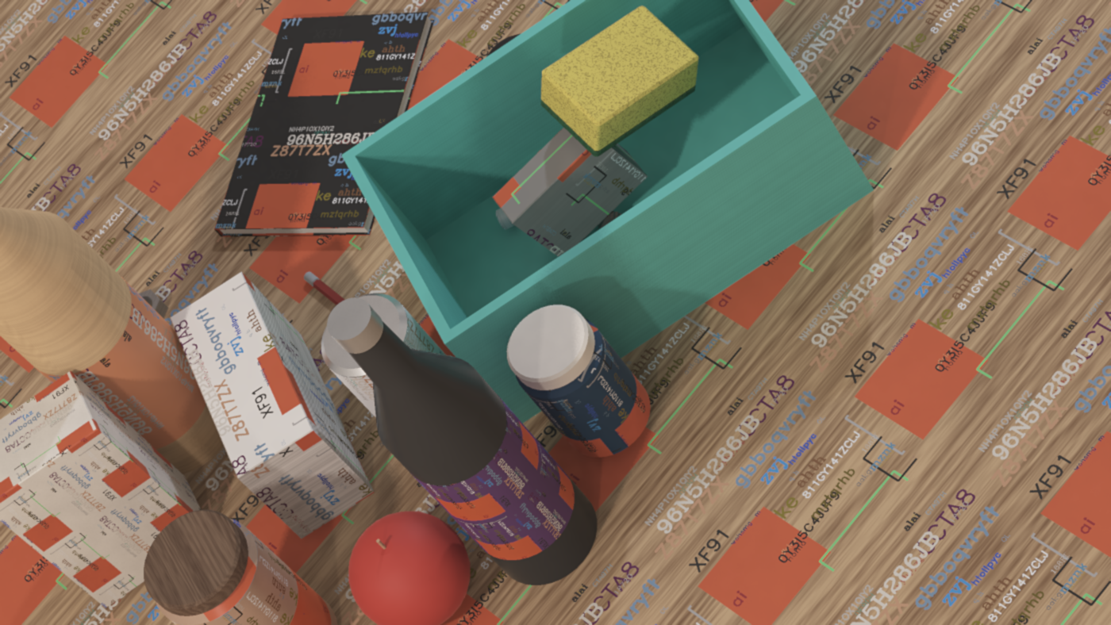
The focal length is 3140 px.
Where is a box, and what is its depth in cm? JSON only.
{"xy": [567, 191], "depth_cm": 220.4}
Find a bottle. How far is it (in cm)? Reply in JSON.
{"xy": [470, 451], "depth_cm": 199.5}
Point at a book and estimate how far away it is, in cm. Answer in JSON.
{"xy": [319, 121], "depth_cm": 242.0}
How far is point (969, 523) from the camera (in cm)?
202.2
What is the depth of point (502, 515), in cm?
205.4
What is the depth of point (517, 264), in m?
2.28
